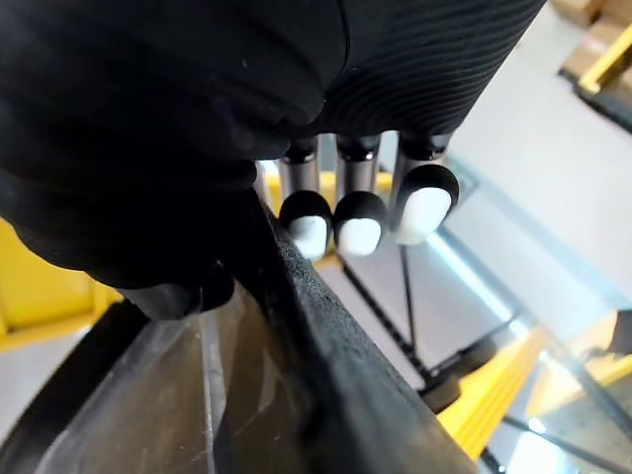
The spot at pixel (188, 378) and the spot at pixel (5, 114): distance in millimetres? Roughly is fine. around 64 millimetres
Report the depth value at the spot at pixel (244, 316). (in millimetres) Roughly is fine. around 73 millimetres
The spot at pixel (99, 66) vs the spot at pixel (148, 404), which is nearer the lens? the spot at pixel (99, 66)
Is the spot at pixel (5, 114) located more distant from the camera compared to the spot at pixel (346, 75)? no
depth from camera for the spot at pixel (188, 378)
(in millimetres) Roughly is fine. around 76 millimetres
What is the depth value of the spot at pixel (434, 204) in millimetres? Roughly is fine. around 117 millimetres
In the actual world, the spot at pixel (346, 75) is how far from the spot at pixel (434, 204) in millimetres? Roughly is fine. around 64 millimetres
